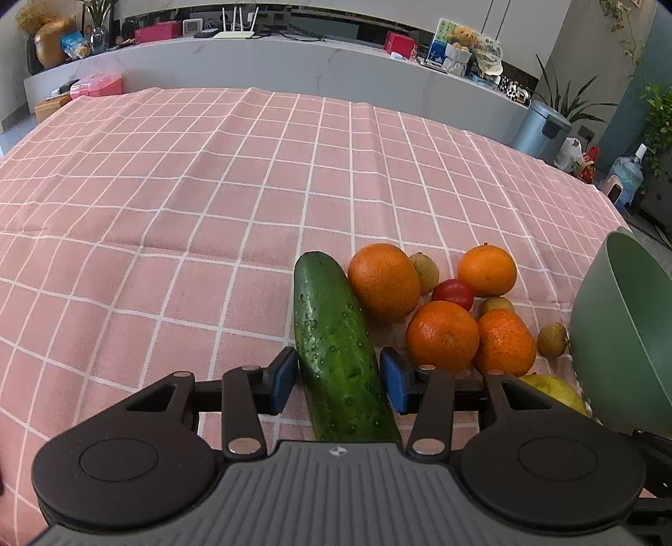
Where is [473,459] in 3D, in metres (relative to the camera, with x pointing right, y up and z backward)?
(0.029, -0.038, -0.054)

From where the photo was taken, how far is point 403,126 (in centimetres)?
39.9

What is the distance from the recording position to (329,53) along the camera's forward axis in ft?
3.946

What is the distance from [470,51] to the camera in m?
1.254

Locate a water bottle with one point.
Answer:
(626,179)

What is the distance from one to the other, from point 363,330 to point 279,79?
5.161ft

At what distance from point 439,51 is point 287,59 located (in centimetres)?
83.1

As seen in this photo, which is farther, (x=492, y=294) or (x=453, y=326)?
(x=492, y=294)

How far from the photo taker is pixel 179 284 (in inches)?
7.31

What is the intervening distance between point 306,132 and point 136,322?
0.915 feet

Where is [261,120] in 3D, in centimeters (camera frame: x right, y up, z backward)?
(-9.3, 19.6, -34.2)

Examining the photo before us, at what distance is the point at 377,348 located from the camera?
0.183 m

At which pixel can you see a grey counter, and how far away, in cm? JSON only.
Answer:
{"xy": [294, 72], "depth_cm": 128.1}

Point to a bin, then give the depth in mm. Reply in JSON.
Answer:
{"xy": [542, 132], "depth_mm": 1128}

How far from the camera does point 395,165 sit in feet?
1.054

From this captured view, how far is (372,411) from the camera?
116 mm

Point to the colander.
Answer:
(626, 332)

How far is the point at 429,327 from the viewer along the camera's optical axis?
162mm

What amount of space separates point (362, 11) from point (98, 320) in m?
1.797

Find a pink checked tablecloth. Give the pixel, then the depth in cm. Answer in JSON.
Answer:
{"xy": [210, 189], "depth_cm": 24.7}

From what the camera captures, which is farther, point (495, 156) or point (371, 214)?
point (495, 156)

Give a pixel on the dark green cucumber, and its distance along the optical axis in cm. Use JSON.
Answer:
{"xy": [332, 336], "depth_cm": 14.6}

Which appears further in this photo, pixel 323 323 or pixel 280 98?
pixel 280 98
